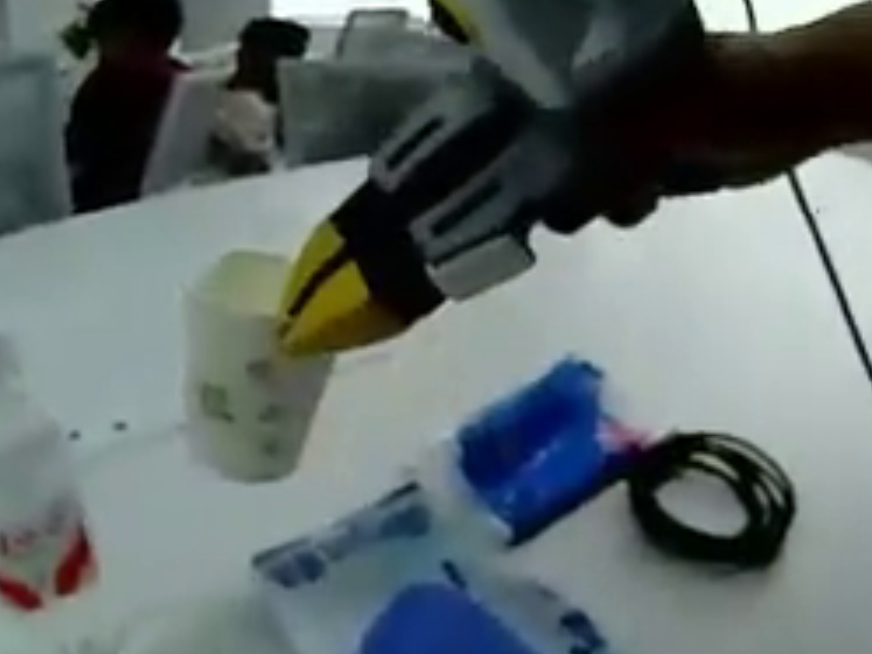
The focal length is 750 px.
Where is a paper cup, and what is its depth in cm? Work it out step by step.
Location: (250, 396)
Edge pixels: (187, 367), (327, 367)
Size in pixels = 327 - 187 = 140 px
Physical size ≈ 5.8 cm
Distance from the camera = focal length × physical size / size in pixels = 750 × 5.8 / 140 = 31.1 cm
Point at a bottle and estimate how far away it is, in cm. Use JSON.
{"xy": [8, 463], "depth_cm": 23.5}
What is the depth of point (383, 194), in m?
0.27
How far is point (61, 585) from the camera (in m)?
0.26
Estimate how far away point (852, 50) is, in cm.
21.1
